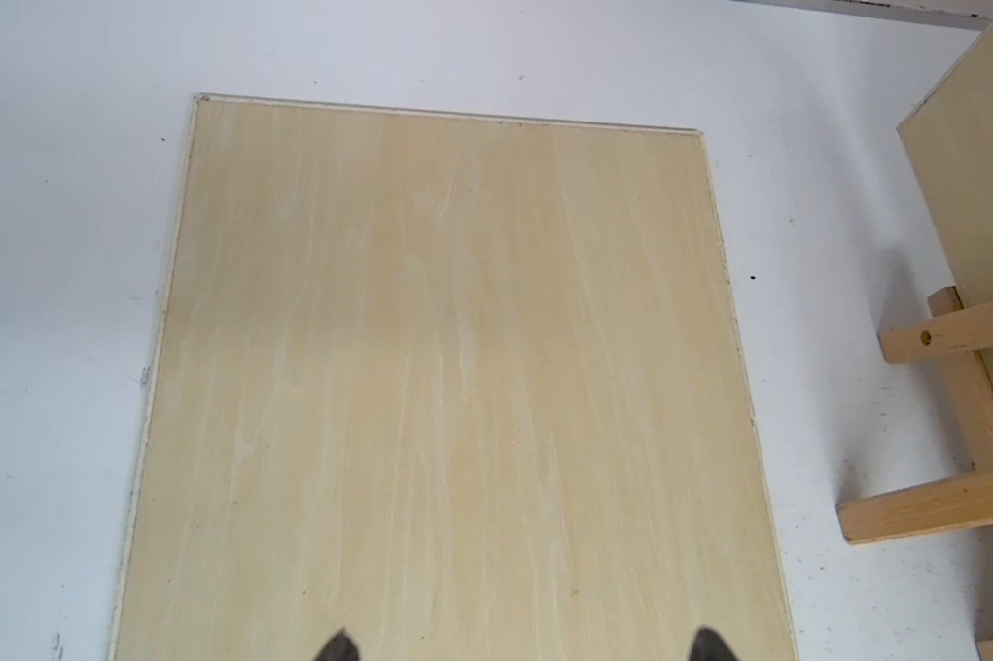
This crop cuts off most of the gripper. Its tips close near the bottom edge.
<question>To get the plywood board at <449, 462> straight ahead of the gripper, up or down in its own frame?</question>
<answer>Down</answer>
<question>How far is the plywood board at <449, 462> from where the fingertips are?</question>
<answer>Approximately 8.4in</answer>
